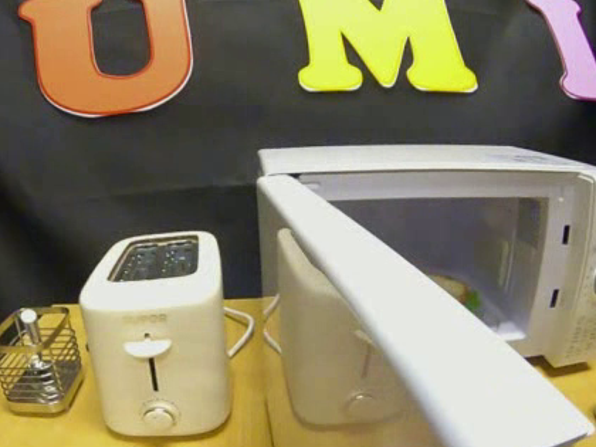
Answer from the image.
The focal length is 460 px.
### Nearer to camera: the point at (230,212), or the point at (51,341)?
the point at (51,341)

### Checking: how far is the point at (144,250) from my camera right now?
about 0.435 metres

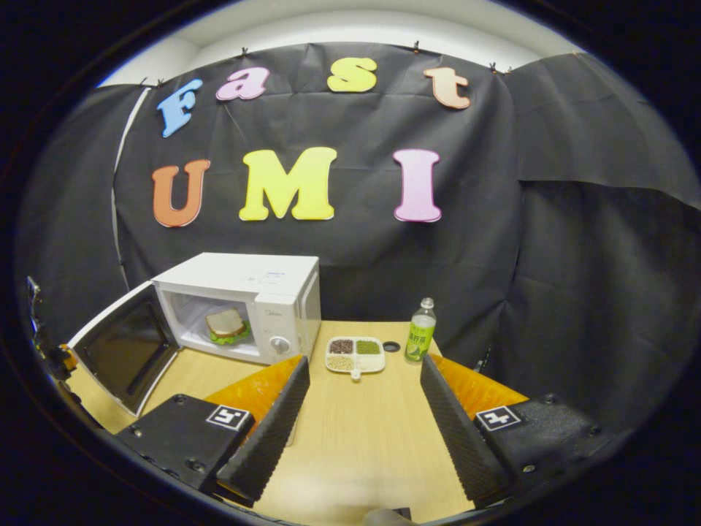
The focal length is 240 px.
### Nearer to camera: the point at (277,183), or the sandwich at (224,324)?
the sandwich at (224,324)

### Checking: how far is the microwave at (254,302) from my camera right now?
about 0.434 metres

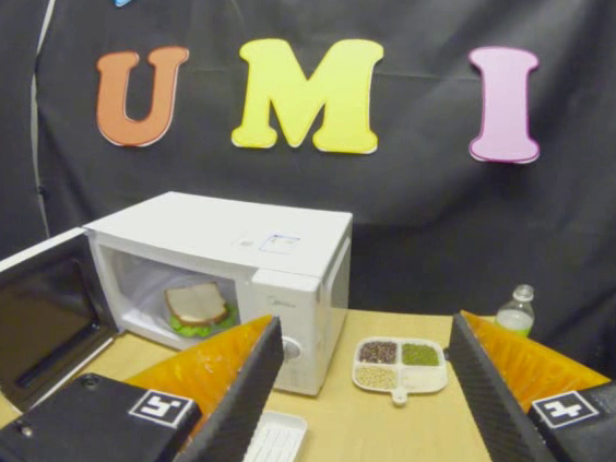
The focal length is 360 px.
### Nearer to camera: the point at (327,97), or the bottle at (517,310)?
the bottle at (517,310)

### Checking: how far is the point at (310,3) from my camera right now?
about 0.704 metres

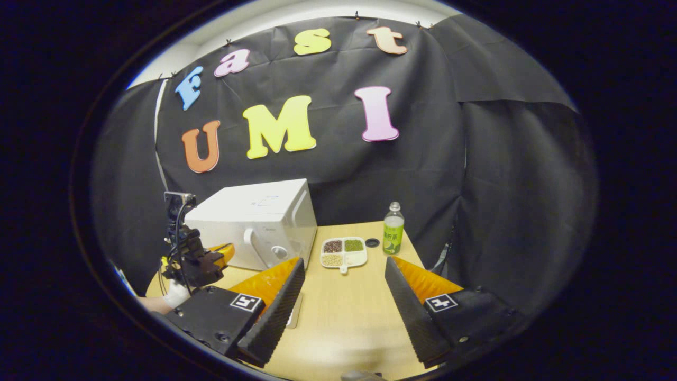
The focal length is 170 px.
### Nearer to camera: the white divided dish at (344,252), or the green-labelled bottle at (393,228)?
the green-labelled bottle

### Checking: how far is the point at (403,290) from my camera right now?
about 0.088 metres

